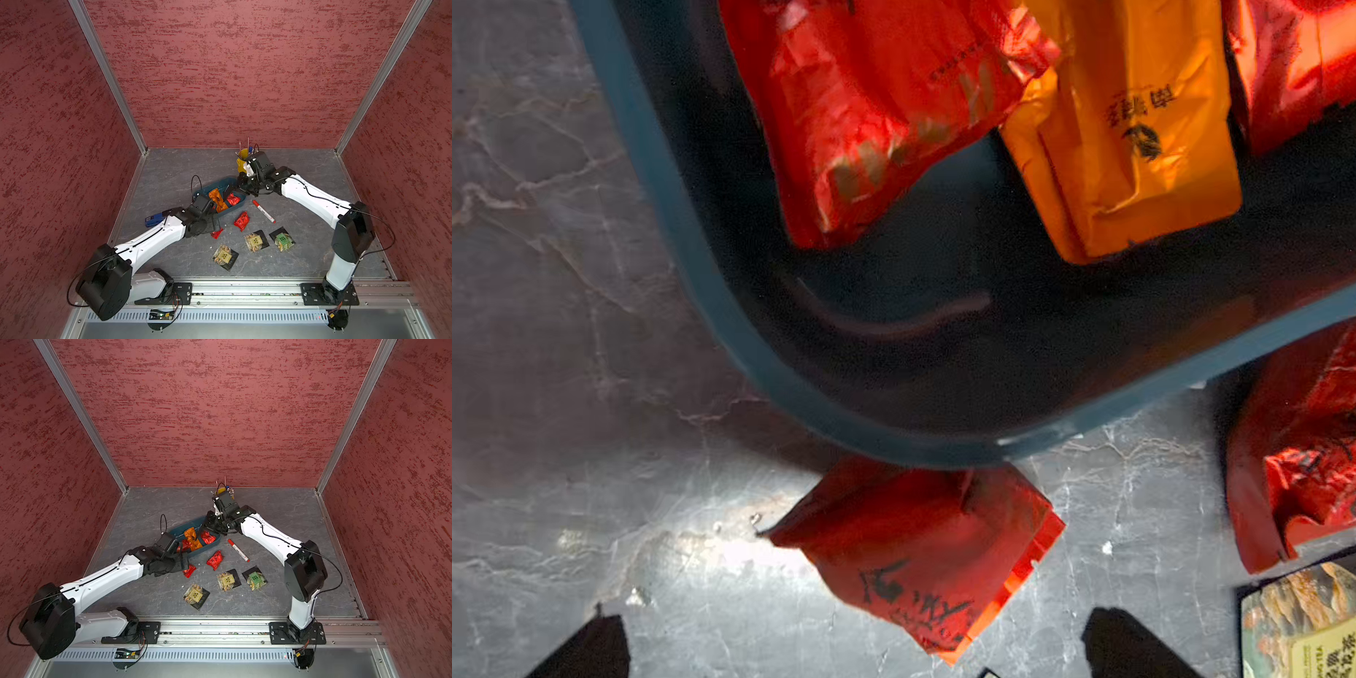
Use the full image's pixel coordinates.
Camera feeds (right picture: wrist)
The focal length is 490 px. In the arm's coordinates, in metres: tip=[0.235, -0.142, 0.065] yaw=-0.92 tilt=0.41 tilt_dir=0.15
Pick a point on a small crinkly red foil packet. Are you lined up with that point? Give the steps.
Small crinkly red foil packet: at (919, 553)
Where the gripper would land: (847, 594)
Offset right in the image ~ 0.015 m
Offset up in the image ~ 0.011 m
Image right, in the arm's axes = (cos(yaw), sin(yaw)) = (cos(-0.92), sin(-0.92)) = (0.606, -0.796)
Image up, in the arm's axes = (-sin(yaw), cos(yaw)) = (0.796, 0.606)
Move = offset right * image right + offset up * image up = 0.015 * (0.606, -0.796) + 0.011 * (0.796, 0.606) = (0.018, -0.005) m
Target = tip + move = (0.235, -0.142) + (0.018, -0.005) = (0.253, -0.147) m
Distance to move = sqrt(0.018**2 + (-0.005)**2) = 0.019 m
Lined up (within 0.02 m)? 0.019 < 0.02, so yes
